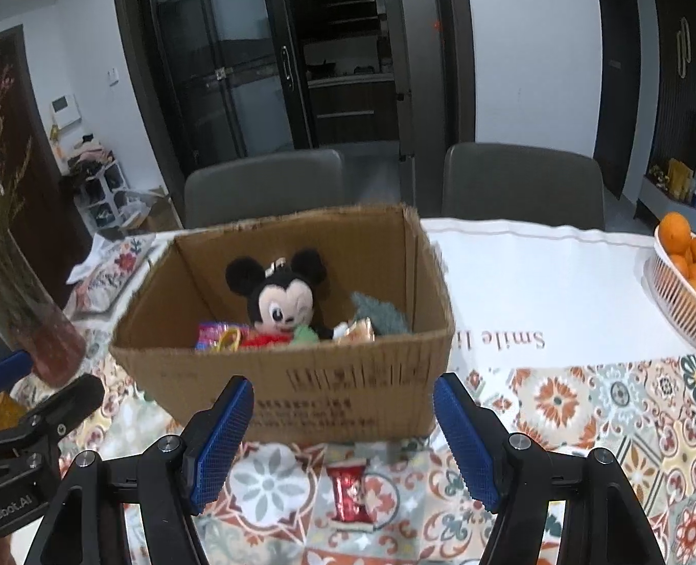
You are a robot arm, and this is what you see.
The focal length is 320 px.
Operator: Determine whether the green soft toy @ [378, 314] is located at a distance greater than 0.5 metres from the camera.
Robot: No
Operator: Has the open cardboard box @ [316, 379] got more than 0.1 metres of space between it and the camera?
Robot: Yes
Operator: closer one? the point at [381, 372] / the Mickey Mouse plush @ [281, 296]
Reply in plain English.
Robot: Between the Mickey Mouse plush @ [281, 296] and the point at [381, 372], the nearer to the camera turns out to be the point at [381, 372].
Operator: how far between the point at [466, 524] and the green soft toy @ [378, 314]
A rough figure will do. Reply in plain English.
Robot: The point at [466, 524] and the green soft toy @ [378, 314] sit about 0.20 metres from each other.
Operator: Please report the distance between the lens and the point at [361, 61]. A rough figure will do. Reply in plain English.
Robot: The point at [361, 61] sits 2.81 metres from the camera.
